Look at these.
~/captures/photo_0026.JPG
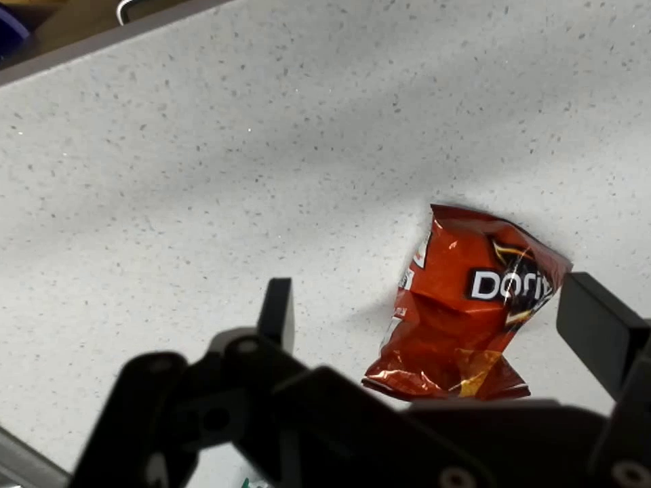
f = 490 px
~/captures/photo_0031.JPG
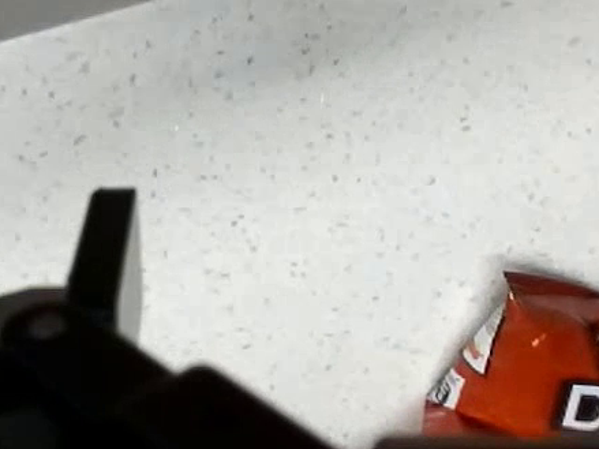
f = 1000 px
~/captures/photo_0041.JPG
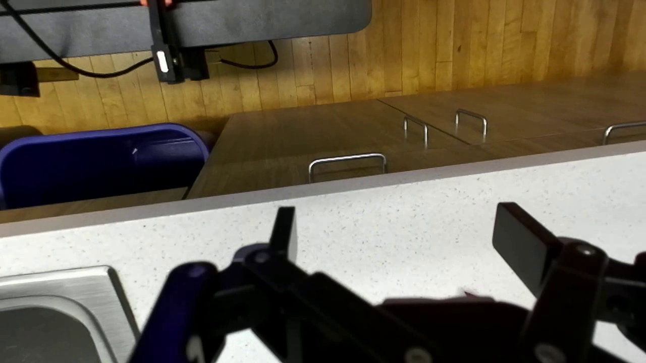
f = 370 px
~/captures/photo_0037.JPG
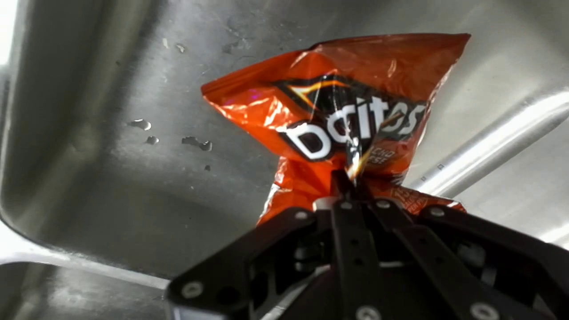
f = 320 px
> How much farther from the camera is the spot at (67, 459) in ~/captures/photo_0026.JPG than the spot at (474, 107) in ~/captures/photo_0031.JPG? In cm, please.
8.3 cm.
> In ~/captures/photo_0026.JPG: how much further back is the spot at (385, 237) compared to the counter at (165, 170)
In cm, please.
5.2 cm.
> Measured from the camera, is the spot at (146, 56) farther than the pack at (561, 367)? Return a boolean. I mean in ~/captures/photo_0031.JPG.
False
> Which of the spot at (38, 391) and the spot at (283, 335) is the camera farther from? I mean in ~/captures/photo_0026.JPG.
The spot at (38, 391).
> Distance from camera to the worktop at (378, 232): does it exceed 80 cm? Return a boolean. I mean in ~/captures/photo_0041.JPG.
False
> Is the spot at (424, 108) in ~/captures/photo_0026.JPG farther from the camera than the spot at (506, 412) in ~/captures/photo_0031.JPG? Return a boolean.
False
